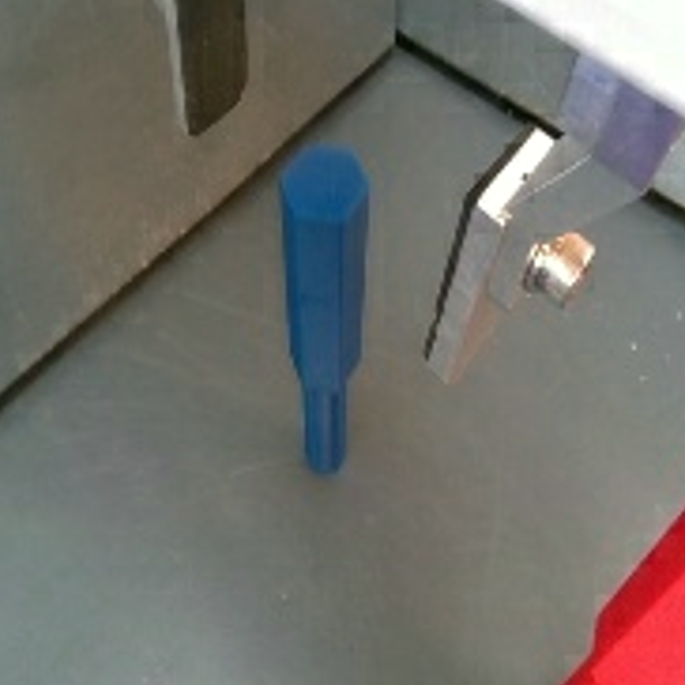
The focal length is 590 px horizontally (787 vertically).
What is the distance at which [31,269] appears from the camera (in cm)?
22.8

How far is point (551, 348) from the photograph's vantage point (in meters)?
0.253

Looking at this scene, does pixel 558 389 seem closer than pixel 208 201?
Yes

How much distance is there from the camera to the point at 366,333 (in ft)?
0.830

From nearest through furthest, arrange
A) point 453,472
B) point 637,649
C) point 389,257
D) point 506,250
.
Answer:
point 506,250, point 637,649, point 453,472, point 389,257

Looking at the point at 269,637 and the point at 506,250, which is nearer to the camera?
the point at 506,250

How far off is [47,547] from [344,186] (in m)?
0.147

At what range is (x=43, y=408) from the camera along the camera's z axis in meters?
0.229

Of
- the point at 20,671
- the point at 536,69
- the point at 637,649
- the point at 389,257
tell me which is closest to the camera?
the point at 637,649

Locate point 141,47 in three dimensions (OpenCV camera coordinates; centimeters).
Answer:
(-9.0, -10.0, 25.4)

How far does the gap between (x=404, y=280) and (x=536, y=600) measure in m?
0.113

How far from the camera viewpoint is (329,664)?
0.190 metres

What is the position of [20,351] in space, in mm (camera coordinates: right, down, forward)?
(-130, 3, 225)

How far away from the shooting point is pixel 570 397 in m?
0.241

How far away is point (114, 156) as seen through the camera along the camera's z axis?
0.812ft

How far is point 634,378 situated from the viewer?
0.247m

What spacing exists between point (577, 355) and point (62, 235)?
0.710 ft

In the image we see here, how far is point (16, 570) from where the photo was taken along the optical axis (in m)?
0.198

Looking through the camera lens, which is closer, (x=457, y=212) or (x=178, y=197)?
(x=178, y=197)

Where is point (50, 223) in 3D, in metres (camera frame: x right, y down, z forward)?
(-0.121, -0.037, 0.232)

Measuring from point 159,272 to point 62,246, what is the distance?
45 millimetres

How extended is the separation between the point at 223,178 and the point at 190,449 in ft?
0.348
